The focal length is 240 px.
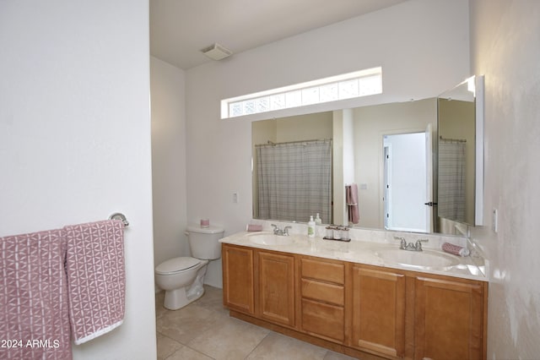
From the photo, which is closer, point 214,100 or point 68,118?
point 68,118

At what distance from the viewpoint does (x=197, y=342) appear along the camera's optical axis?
2.11m

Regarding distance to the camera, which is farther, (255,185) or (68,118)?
(255,185)

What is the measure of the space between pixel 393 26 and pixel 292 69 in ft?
3.23

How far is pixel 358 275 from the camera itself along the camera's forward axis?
5.86ft

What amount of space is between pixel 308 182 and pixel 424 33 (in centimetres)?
164

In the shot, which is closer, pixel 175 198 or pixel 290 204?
pixel 290 204

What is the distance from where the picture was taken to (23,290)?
2.60 ft

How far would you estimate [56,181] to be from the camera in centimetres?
94

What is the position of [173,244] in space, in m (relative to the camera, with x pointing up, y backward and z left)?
(-0.86, -3.19, 1.29)

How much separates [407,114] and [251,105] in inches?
67.7

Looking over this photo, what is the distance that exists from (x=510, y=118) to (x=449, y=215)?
102 cm

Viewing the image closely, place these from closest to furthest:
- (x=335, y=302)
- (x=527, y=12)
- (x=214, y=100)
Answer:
(x=527, y=12) < (x=335, y=302) < (x=214, y=100)

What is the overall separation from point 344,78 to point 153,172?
2.45m

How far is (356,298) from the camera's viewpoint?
1.79 m

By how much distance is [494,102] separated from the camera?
4.19 feet

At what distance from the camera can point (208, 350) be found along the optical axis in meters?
2.01

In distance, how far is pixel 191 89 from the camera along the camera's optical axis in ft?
10.9

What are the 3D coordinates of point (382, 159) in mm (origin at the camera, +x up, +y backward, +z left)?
(189, -2184, -1031)

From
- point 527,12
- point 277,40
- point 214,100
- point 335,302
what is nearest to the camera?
point 527,12

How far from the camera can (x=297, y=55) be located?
2.55 meters

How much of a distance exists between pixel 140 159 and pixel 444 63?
7.66 ft

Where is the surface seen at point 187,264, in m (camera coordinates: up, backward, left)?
(-0.96, -2.71, 0.93)
